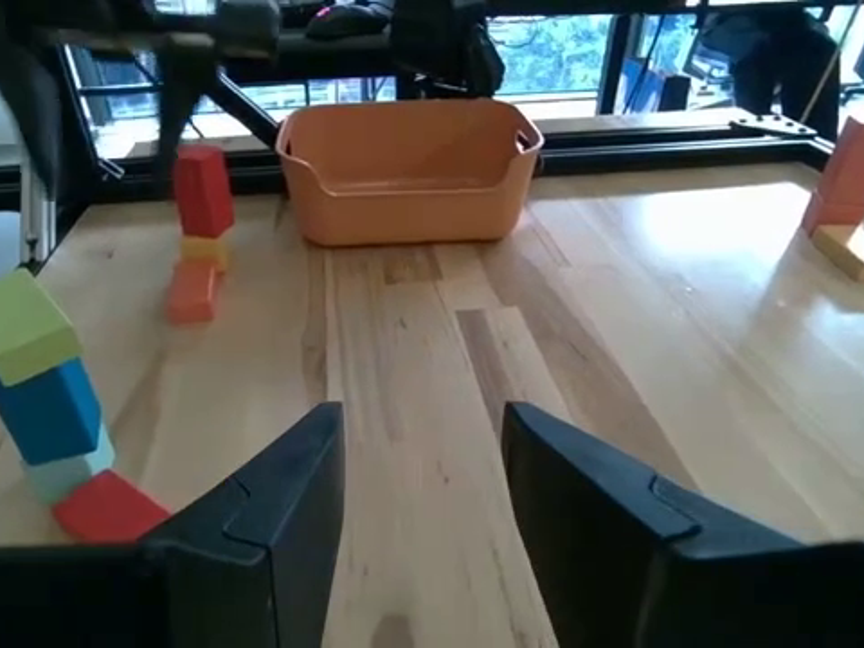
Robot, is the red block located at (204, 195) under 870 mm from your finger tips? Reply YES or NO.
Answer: YES
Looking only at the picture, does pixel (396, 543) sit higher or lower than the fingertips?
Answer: Lower
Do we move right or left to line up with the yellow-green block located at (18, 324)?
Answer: Left
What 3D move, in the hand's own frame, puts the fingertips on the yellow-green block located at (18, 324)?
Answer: 146 mm to the left; 21 mm down; 109 mm forward
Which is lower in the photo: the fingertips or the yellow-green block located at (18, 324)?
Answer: The fingertips
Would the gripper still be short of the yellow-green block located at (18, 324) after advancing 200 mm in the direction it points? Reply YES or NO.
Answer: NO
